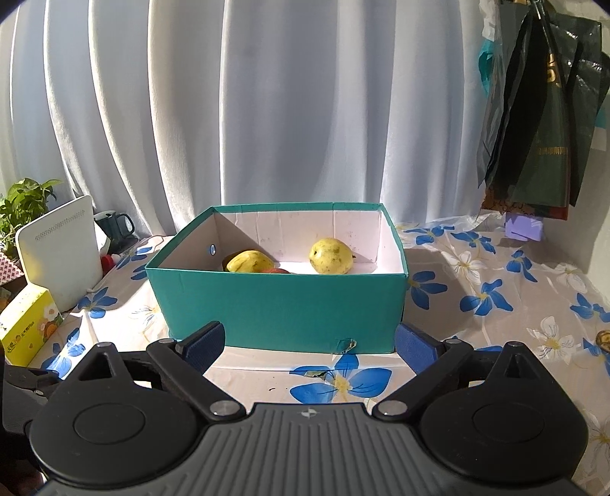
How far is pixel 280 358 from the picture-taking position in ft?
1.019

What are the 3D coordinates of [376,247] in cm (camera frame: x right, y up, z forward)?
(11.3, 1.5, 46.7)

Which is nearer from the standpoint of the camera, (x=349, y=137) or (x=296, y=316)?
(x=296, y=316)

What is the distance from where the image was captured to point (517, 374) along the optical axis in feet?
0.225

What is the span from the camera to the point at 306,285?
26.7 cm

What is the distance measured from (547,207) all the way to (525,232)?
0.258ft

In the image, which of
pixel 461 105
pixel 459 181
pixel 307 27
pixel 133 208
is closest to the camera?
pixel 307 27

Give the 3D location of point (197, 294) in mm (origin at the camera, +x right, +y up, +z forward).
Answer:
(-120, -40, 290)

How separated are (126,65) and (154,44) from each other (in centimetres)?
9.5

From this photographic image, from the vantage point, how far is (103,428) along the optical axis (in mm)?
40

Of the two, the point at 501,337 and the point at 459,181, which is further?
the point at 459,181

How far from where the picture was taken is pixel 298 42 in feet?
1.409

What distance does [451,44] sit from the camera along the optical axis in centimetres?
40.2

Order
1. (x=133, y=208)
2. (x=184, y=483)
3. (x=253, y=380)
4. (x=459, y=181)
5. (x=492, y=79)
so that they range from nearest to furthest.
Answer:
(x=184, y=483), (x=253, y=380), (x=492, y=79), (x=459, y=181), (x=133, y=208)

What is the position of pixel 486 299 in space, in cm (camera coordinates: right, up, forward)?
(26.4, -6.3, 36.0)

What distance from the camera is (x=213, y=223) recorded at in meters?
0.466

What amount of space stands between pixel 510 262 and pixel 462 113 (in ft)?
1.057

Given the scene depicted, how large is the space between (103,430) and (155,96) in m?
0.595

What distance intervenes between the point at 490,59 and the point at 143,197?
0.801 metres

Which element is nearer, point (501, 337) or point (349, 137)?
point (501, 337)

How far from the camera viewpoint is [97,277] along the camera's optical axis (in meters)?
0.471

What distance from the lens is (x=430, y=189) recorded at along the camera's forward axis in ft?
1.899

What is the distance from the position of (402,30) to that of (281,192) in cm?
43.4
